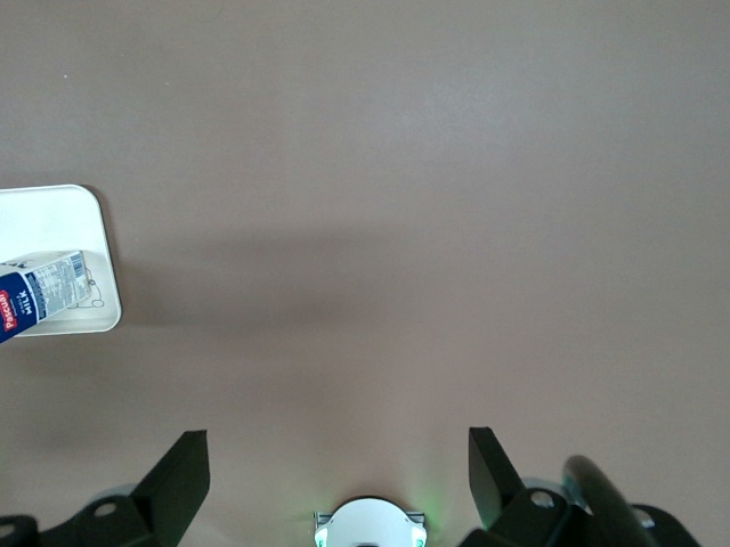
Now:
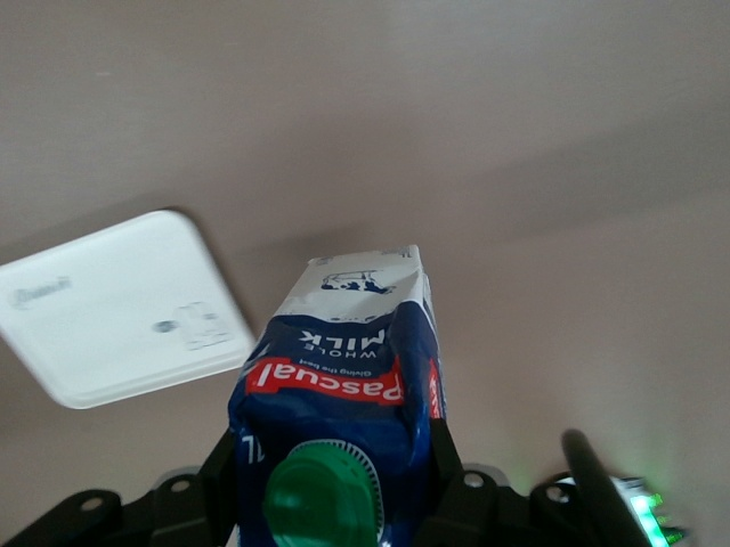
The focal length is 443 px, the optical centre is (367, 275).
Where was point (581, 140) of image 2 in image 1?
[397, 219]
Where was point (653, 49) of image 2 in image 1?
[450, 171]
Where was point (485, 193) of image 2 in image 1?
[325, 239]
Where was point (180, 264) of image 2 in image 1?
[78, 233]
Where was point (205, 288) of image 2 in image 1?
[92, 258]
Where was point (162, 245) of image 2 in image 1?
[68, 213]
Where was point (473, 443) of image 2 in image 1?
[284, 454]
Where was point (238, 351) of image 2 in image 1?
[105, 319]
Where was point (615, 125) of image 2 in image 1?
[422, 215]
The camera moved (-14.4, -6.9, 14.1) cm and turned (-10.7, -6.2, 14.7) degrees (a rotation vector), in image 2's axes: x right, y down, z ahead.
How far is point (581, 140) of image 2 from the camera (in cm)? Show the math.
Same point in image 1: (397, 219)
Lens distortion: small
Without the rotation = (397, 219) rotated by (10.7, 6.2, -14.7) degrees = (421, 119)
Disparity in x = 421 − 581 = -160 px
Pixels from centre = 421 − 367 = 54 px
Depth = (focal length × move right − pixels from centre × move ahead) / disparity = (443 × (-14.4) − 54 × 14.1) / (-160) = (-6379.2 − 761.4) / (-160) = -7140.6 / (-160) = 44.6 cm
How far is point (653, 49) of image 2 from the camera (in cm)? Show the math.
Same point in image 1: (450, 171)
Lens distortion: small
Without the rotation = (450, 171) rotated by (10.7, 6.2, -14.7) degrees = (465, 49)
Disparity in x = 465 − 653 = -188 px
Pixels from centre = 465 − 367 = 98 px
Depth = (focal length × move right − pixels from centre × move ahead) / disparity = (443 × (-14.4) − 98 × 14.1) / (-188) = (-6379.2 − 1381.8) / (-188) = -7761 / (-188) = 41.3 cm
